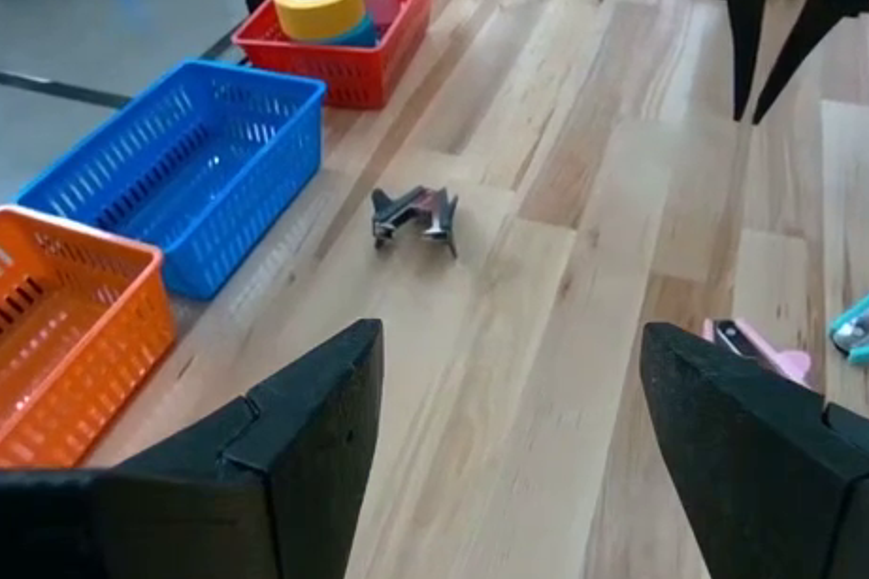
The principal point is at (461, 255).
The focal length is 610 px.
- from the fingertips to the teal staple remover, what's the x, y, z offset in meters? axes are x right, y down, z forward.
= 0.183, 0.018, 0.177
